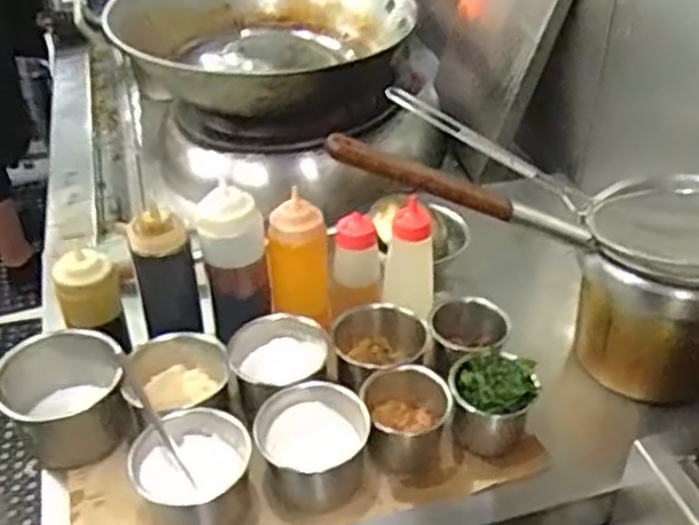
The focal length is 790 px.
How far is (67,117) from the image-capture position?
5.300ft

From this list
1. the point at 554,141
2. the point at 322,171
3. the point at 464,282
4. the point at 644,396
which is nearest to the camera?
the point at 644,396

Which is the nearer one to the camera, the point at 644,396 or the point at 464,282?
the point at 644,396

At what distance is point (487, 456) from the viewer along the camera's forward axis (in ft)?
2.873

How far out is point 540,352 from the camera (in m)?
1.119

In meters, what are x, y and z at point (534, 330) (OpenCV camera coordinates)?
(0.272, 0.100, 1.144)

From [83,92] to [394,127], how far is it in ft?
2.107

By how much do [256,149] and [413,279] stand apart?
0.415 metres

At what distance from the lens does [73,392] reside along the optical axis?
95.7 centimetres

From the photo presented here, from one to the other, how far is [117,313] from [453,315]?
15.71 inches

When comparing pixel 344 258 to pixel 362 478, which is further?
pixel 344 258

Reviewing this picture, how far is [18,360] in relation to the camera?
0.896 m

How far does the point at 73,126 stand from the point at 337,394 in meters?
1.030

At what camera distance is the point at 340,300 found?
1.021 metres

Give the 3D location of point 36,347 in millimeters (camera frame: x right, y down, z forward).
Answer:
(-349, 96, 893)

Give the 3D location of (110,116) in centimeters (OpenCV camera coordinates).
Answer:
(-47.8, -29.2, 161.1)

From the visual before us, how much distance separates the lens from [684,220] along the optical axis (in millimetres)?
917

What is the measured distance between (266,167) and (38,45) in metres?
1.076

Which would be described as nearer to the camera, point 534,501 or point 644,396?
point 534,501

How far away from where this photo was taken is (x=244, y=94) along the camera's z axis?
122.2 centimetres

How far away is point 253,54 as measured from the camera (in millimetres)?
1447

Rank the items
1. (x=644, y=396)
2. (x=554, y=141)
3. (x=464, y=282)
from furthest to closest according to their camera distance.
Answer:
1. (x=554, y=141)
2. (x=464, y=282)
3. (x=644, y=396)

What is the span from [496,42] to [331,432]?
957 millimetres
